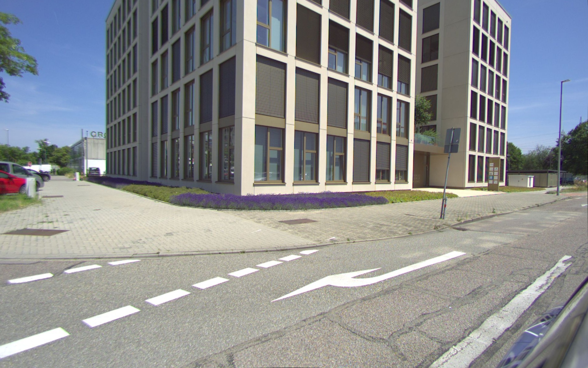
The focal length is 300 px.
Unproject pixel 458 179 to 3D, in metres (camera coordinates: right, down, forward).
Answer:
(19.08, -0.15, 34.50)

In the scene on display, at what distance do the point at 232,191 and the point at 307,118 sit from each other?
6.33m

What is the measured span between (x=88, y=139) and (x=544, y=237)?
71041mm

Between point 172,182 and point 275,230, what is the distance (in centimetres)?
1696

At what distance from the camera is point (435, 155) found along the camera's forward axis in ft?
120

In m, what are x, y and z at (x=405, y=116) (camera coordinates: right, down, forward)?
(9.99, -5.35, 26.36)

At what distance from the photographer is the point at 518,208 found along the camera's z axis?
1631 cm

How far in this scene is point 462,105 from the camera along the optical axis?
34023 millimetres

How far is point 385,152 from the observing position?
77.6 ft

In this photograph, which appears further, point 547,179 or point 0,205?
point 547,179

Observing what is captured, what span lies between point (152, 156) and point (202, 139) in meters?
10.5

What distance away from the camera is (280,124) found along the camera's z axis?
16996mm

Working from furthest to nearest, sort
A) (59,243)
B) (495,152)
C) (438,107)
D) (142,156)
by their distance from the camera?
(495,152) → (438,107) → (142,156) → (59,243)

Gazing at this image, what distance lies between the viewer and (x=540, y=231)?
9230mm

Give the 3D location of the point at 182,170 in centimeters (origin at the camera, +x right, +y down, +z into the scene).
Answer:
(-768, -66, 2165)

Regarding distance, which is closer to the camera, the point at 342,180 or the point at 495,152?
the point at 342,180

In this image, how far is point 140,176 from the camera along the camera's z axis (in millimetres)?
31397

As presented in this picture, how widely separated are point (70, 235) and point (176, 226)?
2.49m

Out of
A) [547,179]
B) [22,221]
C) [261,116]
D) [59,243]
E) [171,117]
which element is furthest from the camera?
[547,179]

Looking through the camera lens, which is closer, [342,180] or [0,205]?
[0,205]

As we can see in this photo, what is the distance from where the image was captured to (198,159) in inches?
773

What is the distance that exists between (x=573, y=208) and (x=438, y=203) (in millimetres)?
7053

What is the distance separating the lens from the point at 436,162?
1430 inches
